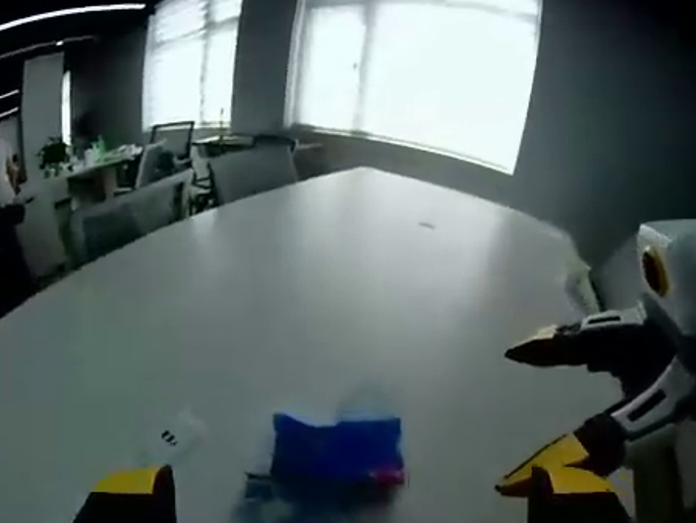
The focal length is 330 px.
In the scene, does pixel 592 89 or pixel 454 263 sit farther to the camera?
pixel 592 89

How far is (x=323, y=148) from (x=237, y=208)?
5.662 ft

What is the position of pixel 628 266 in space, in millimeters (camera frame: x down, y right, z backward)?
(-34, 984, -853)

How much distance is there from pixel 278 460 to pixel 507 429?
291 millimetres

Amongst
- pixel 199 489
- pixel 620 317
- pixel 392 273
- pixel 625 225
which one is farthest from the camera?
pixel 625 225

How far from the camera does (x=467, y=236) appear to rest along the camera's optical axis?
36.48 inches

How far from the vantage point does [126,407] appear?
0.336 metres

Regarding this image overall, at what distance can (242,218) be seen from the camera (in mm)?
929

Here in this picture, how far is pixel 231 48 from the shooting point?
261.7 cm

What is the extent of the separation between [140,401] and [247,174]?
1055mm

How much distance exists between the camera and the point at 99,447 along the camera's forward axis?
0.273 meters

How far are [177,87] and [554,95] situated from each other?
3.749 meters

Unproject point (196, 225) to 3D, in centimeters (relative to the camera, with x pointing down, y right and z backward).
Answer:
(-11.4, -43.3, -87.3)

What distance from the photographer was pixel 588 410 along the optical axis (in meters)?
0.370

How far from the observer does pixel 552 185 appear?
5.669 feet

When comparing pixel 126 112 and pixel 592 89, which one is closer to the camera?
pixel 592 89

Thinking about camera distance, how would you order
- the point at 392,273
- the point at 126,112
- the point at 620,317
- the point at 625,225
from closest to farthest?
the point at 620,317 < the point at 392,273 < the point at 625,225 < the point at 126,112

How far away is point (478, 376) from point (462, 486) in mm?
185

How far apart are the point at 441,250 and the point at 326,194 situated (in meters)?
0.516

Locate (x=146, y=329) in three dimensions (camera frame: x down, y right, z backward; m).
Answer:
(0.101, -0.344, -0.475)

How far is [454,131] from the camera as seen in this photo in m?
1.997

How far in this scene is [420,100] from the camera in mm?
2037

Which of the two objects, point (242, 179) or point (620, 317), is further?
point (242, 179)
